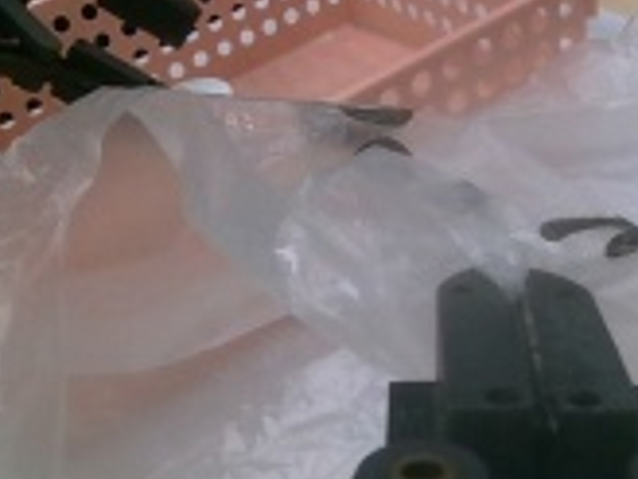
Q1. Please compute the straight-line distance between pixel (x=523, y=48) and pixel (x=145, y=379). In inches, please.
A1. That's roughly 7.6 in.

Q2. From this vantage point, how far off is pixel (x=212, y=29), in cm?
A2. That's 49.2 cm.

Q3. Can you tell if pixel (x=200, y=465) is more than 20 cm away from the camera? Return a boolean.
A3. true

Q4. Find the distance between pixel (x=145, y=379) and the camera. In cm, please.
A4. 30.3 cm from the camera.

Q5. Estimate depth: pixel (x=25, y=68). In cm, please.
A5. The camera is 31.1 cm from pixel (x=25, y=68).

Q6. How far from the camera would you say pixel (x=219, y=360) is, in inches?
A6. 12.2 in or so.

